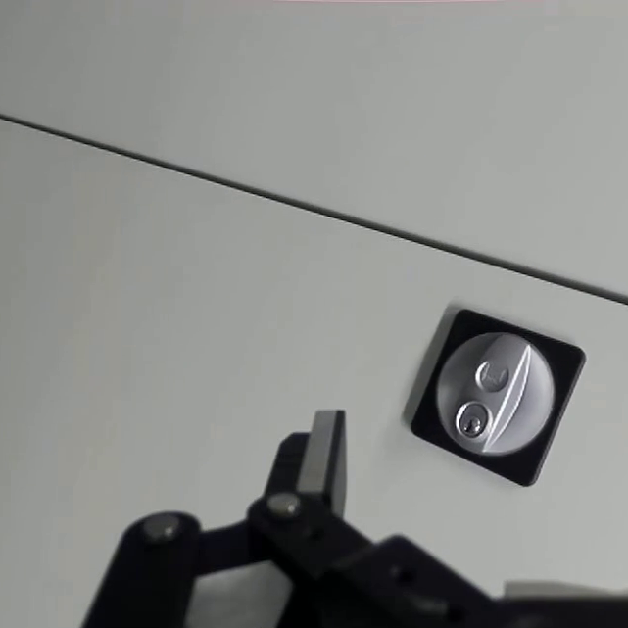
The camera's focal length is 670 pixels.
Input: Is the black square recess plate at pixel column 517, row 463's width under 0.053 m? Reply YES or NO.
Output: NO
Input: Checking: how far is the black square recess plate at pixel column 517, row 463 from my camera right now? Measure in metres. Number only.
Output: 0.389
